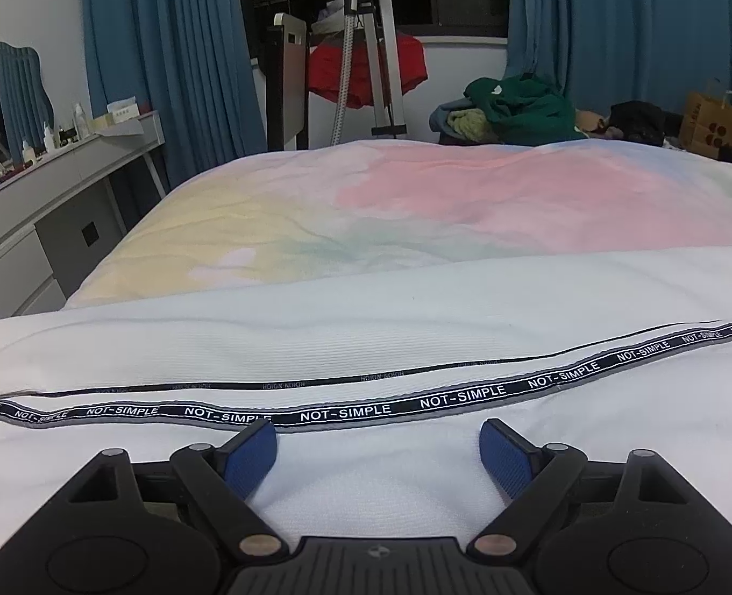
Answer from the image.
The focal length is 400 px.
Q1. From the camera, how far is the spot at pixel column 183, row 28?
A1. approx. 135.7 centimeters

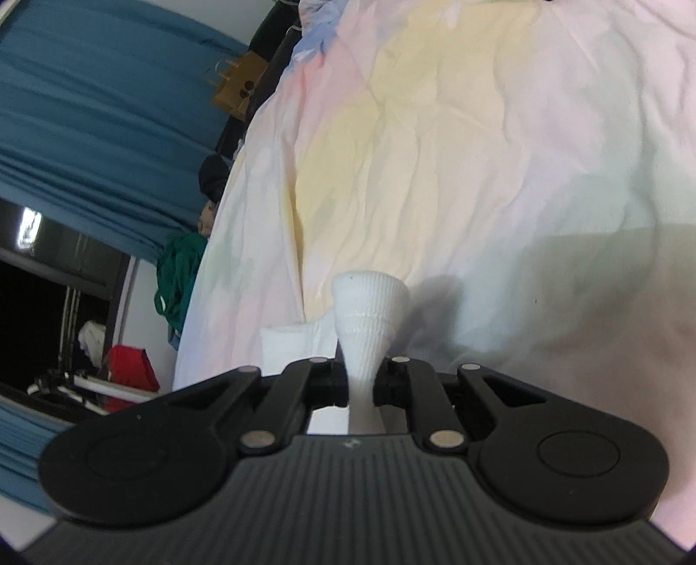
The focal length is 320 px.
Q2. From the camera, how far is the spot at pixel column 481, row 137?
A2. approx. 17.3 centimeters

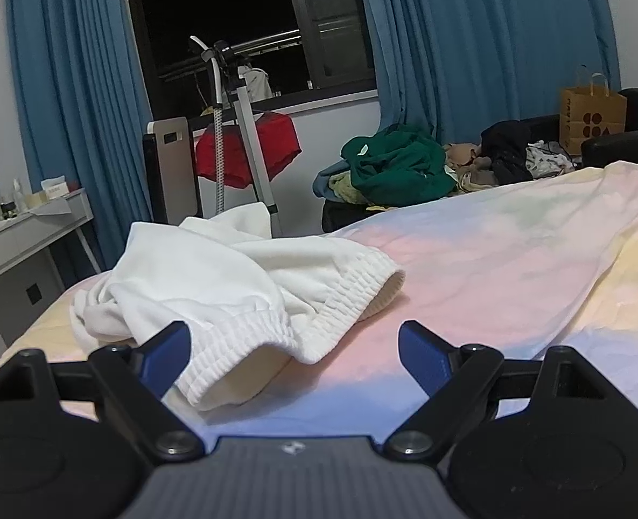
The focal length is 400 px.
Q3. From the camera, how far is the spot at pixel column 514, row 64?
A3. approx. 157.8 centimeters

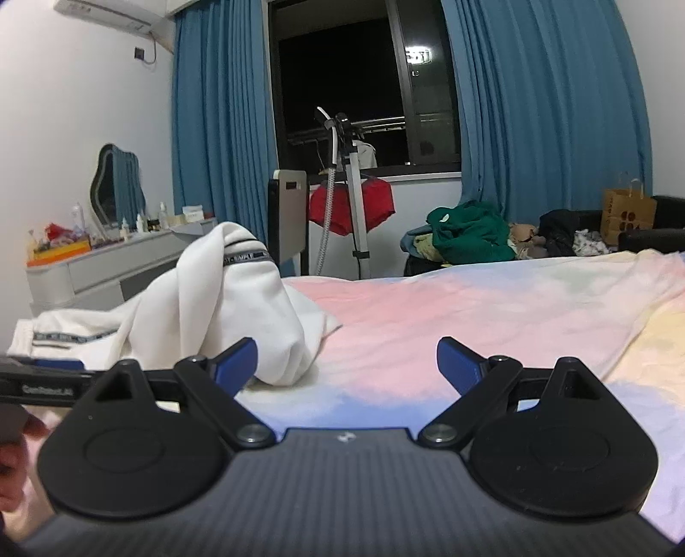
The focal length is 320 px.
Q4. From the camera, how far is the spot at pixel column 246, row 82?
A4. approx. 175.6 centimeters

